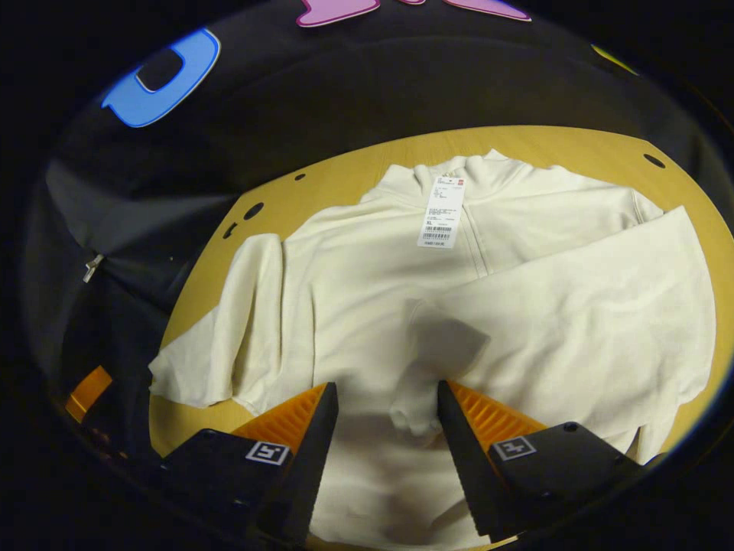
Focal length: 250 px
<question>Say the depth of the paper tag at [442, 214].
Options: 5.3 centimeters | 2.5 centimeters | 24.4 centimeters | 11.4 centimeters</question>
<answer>24.4 centimeters</answer>
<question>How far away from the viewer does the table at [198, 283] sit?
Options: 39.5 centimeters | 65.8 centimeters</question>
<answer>39.5 centimeters</answer>
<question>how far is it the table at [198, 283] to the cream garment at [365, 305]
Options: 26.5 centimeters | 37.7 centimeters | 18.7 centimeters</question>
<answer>37.7 centimeters</answer>
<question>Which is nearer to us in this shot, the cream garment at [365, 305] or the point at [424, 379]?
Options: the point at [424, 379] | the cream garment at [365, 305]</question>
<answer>the point at [424, 379]</answer>
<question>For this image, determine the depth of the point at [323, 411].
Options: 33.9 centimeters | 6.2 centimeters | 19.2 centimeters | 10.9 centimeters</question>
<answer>10.9 centimeters</answer>
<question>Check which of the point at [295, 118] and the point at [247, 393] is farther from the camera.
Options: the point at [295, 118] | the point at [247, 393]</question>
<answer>the point at [295, 118]</answer>
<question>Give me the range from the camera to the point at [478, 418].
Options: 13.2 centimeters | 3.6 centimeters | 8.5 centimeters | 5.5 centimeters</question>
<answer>8.5 centimeters</answer>
